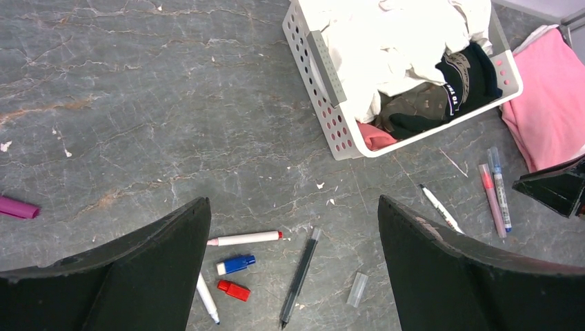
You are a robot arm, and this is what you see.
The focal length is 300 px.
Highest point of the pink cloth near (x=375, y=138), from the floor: 9 cm.
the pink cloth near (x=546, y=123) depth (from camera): 50 cm.
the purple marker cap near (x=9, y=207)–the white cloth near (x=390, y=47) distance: 39 cm.
